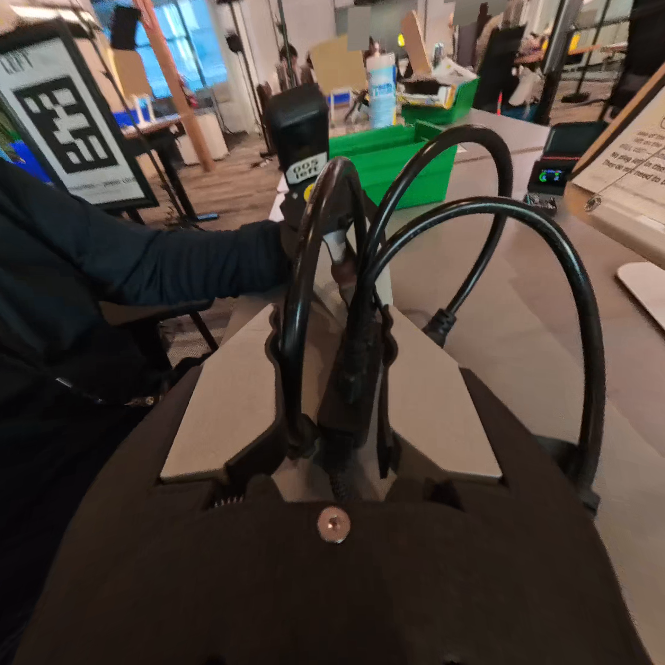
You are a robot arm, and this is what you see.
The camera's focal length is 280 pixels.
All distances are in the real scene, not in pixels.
What's the distance between pixel (634, 215) and pixel (69, 335)? Reply in plain English.
Answer: The actual distance between pixel (634, 215) and pixel (69, 335) is close to 54.3 centimeters.
Please determine whether pixel (271, 250) is closer to the camera than pixel (659, 508). Write 1 for yes and 0 for no.
Answer: 0
Check whether pixel (69, 335) lies at a greater depth than pixel (316, 12). Write 1 for yes and 0 for no.
Answer: 0
Need depth of pixel (131, 302) from the camera. Reply in plain English.
Answer: Looking through the camera, pixel (131, 302) is about 43.3 centimeters away.
